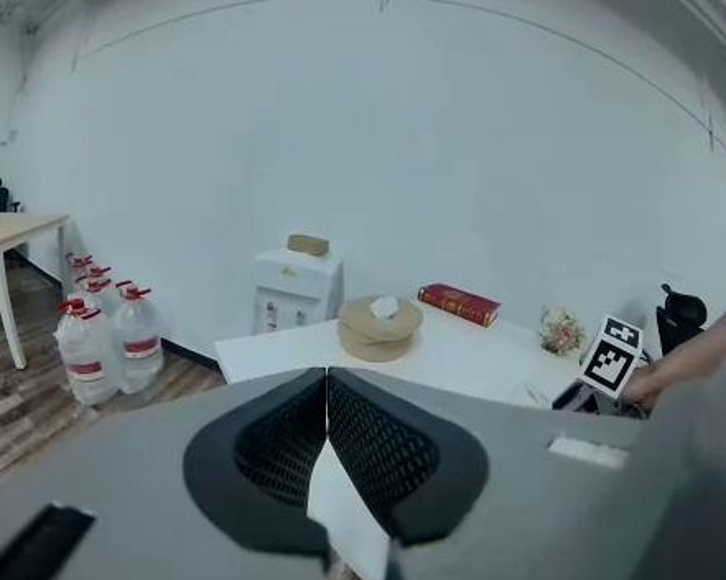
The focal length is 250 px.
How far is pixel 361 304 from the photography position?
1.947 feet

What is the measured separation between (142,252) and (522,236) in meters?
2.049

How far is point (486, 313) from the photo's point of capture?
81.8 centimetres

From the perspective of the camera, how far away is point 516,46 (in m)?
0.758

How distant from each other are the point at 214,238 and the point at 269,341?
871mm

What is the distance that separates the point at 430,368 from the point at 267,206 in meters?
0.940

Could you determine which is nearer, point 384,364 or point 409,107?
point 384,364

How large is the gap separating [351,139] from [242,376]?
3.195ft

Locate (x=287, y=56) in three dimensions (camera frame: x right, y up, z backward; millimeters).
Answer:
(-329, 1078, -812)

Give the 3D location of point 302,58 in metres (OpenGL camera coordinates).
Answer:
(-0.255, 1.054, -0.817)

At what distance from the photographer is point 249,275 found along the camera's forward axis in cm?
114.7

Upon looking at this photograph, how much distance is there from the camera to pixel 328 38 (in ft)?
2.568

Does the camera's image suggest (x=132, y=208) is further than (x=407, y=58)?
Yes

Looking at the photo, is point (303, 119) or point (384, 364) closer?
point (384, 364)

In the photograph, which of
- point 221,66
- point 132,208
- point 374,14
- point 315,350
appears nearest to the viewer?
point 315,350

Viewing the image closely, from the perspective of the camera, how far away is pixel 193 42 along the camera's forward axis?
756 millimetres

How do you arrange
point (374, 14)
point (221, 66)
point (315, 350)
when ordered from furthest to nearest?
point (221, 66) → point (374, 14) → point (315, 350)

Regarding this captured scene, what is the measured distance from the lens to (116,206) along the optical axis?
1065mm

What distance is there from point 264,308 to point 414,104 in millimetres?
1045

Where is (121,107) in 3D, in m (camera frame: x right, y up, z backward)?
(-1.522, 1.095, -0.861)

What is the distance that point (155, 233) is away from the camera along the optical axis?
1.105 meters

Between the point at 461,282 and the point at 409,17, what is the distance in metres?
1.271

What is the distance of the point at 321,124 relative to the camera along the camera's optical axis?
919 mm
